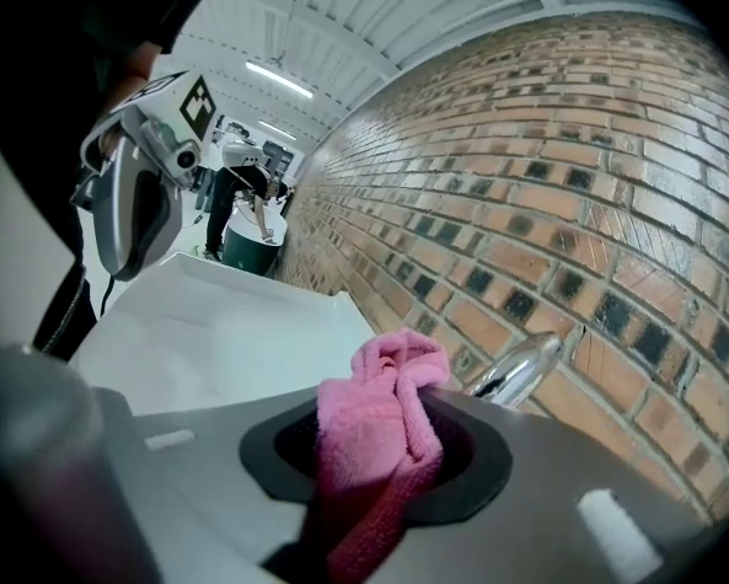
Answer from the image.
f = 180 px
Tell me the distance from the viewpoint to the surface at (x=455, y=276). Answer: It's 31.1 centimetres away.
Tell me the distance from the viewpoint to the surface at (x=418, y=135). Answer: It's 53.3 centimetres away.
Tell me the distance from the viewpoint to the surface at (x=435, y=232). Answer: It's 37.3 centimetres away.
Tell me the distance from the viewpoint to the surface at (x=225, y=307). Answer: It's 35.1 centimetres away.
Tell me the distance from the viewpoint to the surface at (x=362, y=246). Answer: It's 61.1 centimetres away.
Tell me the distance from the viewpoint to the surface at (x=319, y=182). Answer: It's 166.7 centimetres away.
